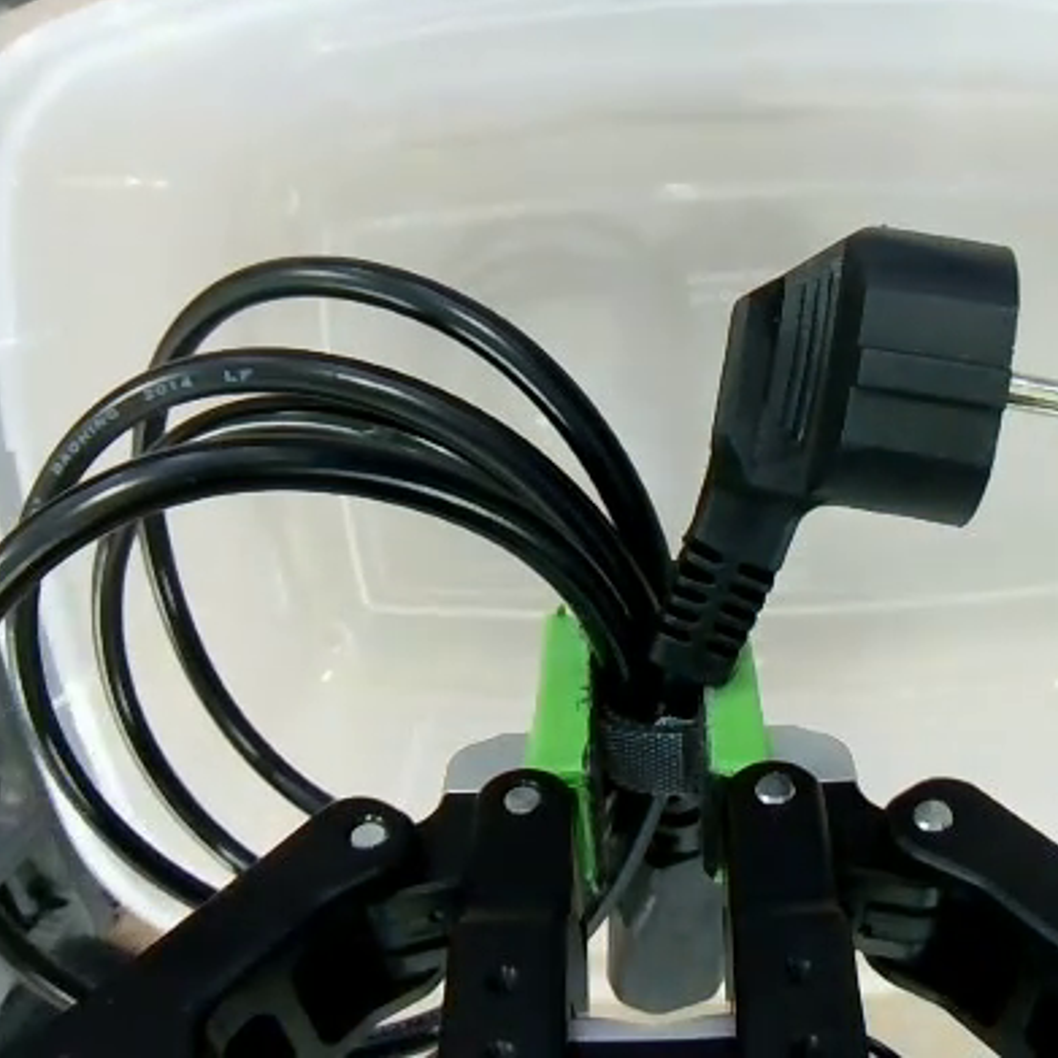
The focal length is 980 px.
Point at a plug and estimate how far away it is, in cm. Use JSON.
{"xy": [867, 382], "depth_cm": 10.6}
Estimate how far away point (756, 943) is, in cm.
8.4
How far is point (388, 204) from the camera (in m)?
0.259
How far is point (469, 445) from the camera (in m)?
0.127
